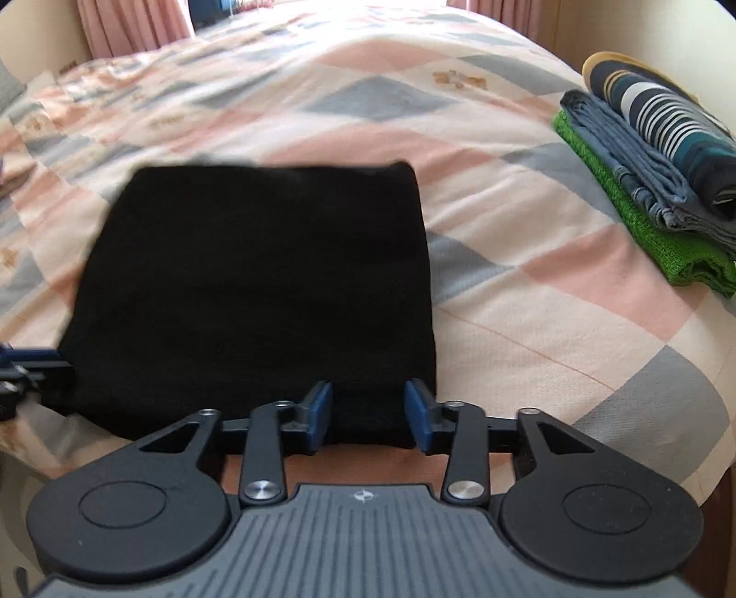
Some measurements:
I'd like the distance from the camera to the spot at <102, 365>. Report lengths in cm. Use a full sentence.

The distance between the lens and the spot at <102, 365> is 17.9 cm.

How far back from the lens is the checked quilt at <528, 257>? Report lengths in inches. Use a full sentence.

From where the picture was taken, the checked quilt at <528, 257> is about 9.6 in away.

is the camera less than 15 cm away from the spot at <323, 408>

Yes

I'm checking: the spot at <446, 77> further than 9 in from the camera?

Yes

